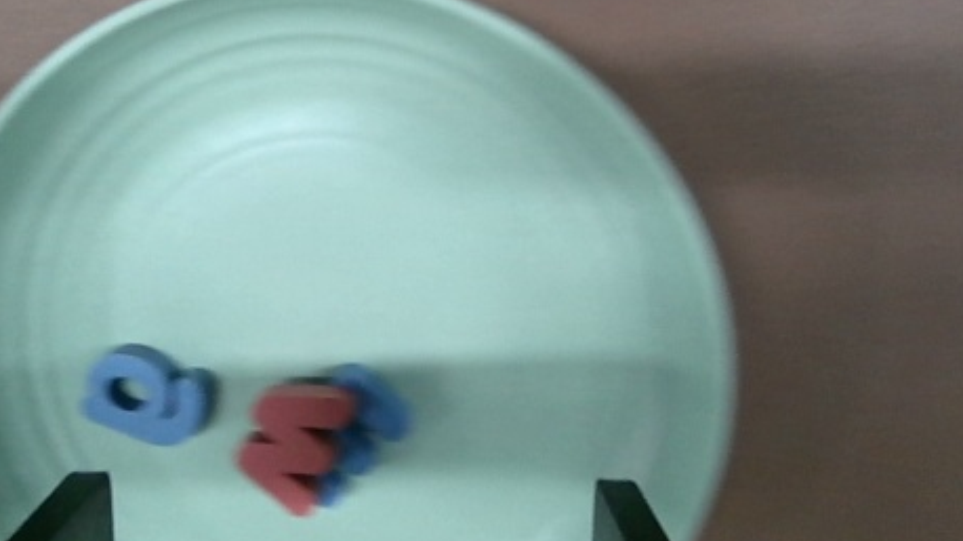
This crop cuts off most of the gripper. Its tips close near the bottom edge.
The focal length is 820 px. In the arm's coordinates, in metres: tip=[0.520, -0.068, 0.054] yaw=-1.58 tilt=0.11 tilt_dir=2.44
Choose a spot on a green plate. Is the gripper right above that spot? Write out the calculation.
Green plate: pixel (276, 175)
Where the gripper would land: (381, 410)
Gap right in the image ≈ -0.027 m
Gap up in the image ≈ 0.063 m
Image right, in the arm's axes = (cos(yaw), sin(yaw)) = (cos(-1.58), sin(-1.58)) = (-0.009, -1.000)
Image up, in the arm's axes = (-sin(yaw), cos(yaw)) = (1.000, -0.009)
Move = gap right × image right + gap up × image up = -0.027 × (-0.009, -1.000) + 0.063 × (1.000, -0.009) = (0.063, 0.026) m
Target = tip + move = (0.520, -0.068) + (0.063, 0.026) = (0.583, -0.042) m
Distance to move = √(0.063² + 0.026²) = 0.068 m
Lined up (within 0.02 m)? 0.068 ≥ 0.02, so no
